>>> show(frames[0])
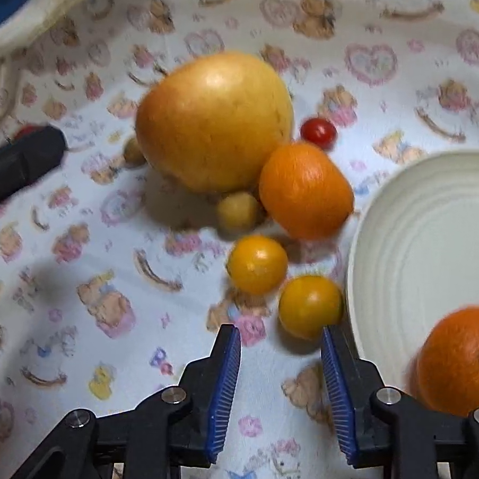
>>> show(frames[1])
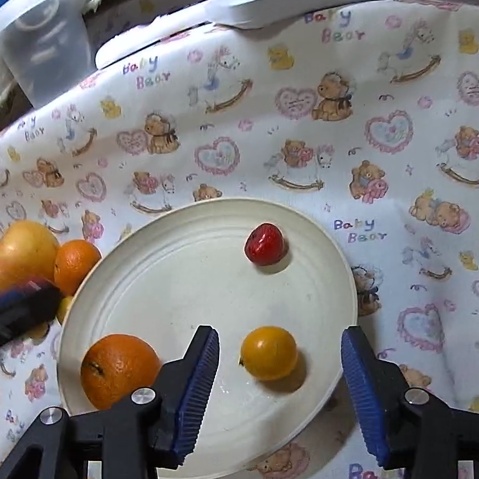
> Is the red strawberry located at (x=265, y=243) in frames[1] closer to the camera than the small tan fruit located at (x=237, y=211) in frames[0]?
no
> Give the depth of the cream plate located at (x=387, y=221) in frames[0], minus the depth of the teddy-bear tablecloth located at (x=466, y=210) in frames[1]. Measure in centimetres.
-6.2 centimeters
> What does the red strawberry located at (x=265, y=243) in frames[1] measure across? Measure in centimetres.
2.8 centimeters
